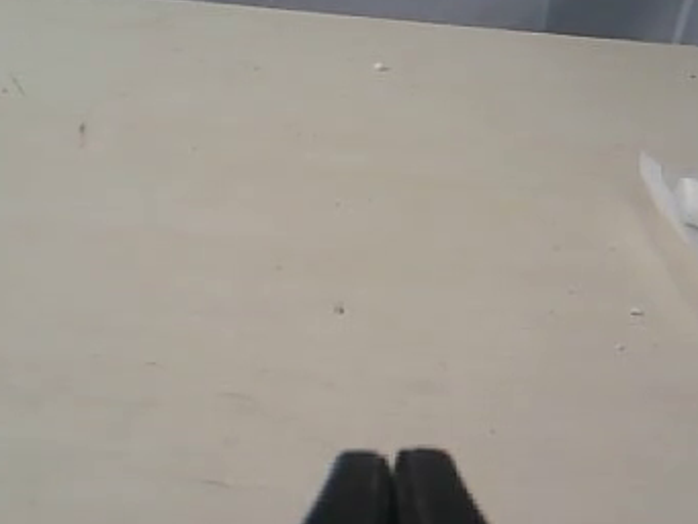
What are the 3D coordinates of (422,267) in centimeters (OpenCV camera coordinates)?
(3.2, 0.2, 44.2)

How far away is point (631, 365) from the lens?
15.80 inches

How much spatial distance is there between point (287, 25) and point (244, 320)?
29.1 cm

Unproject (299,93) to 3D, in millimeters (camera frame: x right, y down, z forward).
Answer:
(-27, -94, 564)

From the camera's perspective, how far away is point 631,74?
62.8 cm

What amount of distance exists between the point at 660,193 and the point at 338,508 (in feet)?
1.40

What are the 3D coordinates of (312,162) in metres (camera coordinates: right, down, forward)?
(-0.018, -0.050, 0.505)

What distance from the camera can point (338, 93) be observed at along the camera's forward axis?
22.40 inches

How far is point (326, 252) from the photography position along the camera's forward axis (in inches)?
17.45

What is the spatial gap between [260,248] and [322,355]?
7.3 centimetres

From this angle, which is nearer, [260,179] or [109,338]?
[109,338]

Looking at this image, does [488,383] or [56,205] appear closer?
[488,383]

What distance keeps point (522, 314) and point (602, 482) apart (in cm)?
9.2

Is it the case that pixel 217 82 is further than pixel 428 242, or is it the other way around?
pixel 217 82

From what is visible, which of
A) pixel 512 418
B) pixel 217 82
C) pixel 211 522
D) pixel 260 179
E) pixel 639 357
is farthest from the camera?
pixel 217 82

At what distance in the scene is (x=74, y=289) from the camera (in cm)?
40.7

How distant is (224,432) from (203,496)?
0.03 metres

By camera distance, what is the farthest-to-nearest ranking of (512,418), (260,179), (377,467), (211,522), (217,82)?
(217,82), (260,179), (512,418), (211,522), (377,467)

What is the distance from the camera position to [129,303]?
0.40 metres

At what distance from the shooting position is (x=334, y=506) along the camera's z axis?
3.95 inches

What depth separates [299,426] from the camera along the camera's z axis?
14.04 inches

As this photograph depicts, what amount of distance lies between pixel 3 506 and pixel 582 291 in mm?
248

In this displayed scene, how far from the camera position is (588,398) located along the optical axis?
1.254 feet
